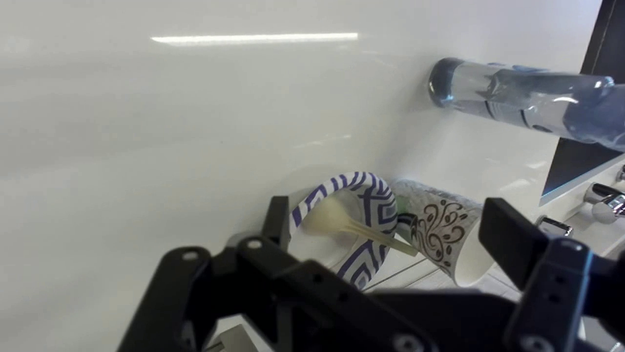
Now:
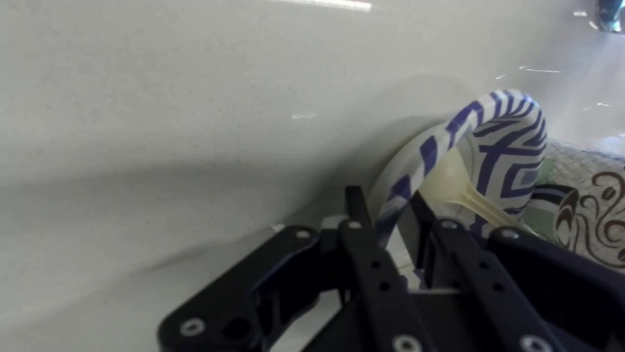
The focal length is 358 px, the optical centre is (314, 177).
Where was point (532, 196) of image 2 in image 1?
[398, 221]
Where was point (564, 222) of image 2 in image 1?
[413, 235]
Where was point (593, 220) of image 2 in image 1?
[424, 234]
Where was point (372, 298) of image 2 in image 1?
on the gripper
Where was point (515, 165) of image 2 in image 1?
[380, 205]
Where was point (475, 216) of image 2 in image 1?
[363, 237]
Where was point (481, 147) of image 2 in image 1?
[359, 196]
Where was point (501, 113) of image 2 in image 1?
[340, 187]
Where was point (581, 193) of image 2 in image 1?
[418, 218]
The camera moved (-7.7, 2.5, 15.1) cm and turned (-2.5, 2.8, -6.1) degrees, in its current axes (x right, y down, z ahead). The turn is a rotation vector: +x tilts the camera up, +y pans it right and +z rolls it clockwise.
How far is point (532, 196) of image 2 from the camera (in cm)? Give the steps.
Match in image 1: (398, 221)
Lens distortion: small
Corrected for the turn = (398, 221) rotated by (2.5, -2.8, 6.1) degrees = (375, 213)
Shift in x = 375 − 532 = -157 px
Pixels from centre = 375 − 314 = 61 px
Depth = (focal length × move right − pixels from centre × move ahead) / shift = (358 × (-7.7) − 61 × 15.1) / (-157) = (-2756.6 − 921.1) / (-157) = -3677.7 / (-157) = 23.4 cm
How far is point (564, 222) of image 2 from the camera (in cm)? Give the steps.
Match in image 1: (413, 235)
Lens distortion: small
Corrected for the turn = (413, 235) rotated by (2.5, -2.8, 6.1) degrees = (388, 228)
Shift in x = 388 − 564 = -176 px
Pixels from centre = 388 − 314 = 74 px
Depth = (focal length × move right − pixels from centre × move ahead) / shift = (358 × (-7.7) − 74 × 15.1) / (-176) = (-2756.6 − 1117.4) / (-176) = -3874 / (-176) = 22.0 cm
